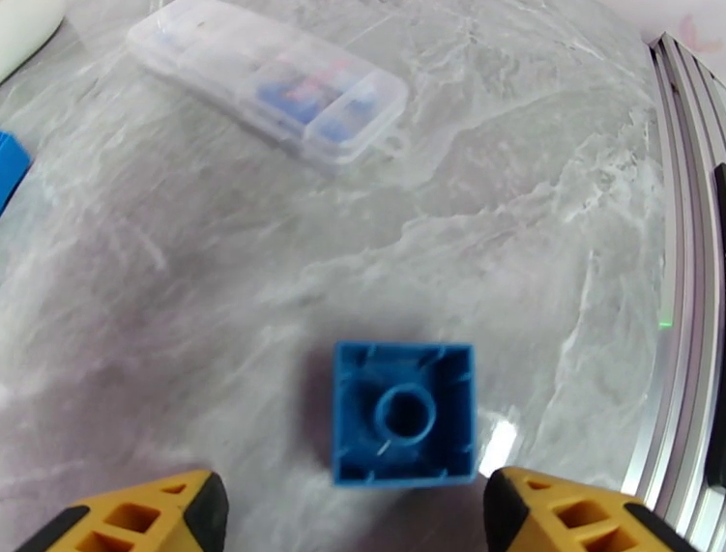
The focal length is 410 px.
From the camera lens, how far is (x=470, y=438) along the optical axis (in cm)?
8.0

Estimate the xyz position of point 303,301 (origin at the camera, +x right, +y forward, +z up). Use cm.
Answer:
(-1.7, 11.3, -0.7)

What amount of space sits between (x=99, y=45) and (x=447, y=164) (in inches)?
7.37

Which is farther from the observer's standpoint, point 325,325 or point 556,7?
point 556,7

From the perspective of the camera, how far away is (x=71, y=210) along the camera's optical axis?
0.115m

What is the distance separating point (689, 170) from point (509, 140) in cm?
14.1

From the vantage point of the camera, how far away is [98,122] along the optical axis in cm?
13.0

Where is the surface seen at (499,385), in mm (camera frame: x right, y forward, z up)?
(39, 110, -31)

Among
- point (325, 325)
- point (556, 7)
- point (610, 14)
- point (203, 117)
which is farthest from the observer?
point (610, 14)

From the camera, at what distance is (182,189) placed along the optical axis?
0.122 meters

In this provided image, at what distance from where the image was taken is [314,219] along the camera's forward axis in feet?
0.402

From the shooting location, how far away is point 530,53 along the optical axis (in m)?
0.175

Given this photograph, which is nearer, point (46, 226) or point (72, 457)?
point (72, 457)

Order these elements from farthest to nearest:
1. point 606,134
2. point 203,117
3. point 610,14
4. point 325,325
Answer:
point 610,14, point 606,134, point 203,117, point 325,325

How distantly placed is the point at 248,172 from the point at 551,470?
134mm

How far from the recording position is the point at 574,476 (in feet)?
0.332

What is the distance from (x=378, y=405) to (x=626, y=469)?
97mm

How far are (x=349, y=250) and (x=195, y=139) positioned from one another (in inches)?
2.74

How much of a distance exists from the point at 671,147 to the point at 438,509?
0.736 ft

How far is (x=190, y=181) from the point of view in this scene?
0.123 metres

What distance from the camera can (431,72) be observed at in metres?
0.155

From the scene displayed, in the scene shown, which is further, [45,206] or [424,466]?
[45,206]

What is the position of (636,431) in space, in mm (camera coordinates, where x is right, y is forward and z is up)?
(96, 108, -53)
